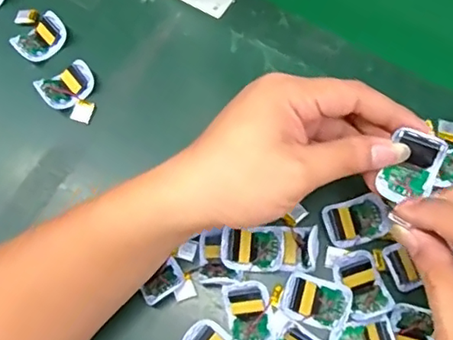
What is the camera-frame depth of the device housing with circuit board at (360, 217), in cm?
38.7
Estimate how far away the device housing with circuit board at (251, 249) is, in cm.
37.7
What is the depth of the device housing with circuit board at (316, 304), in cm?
36.4
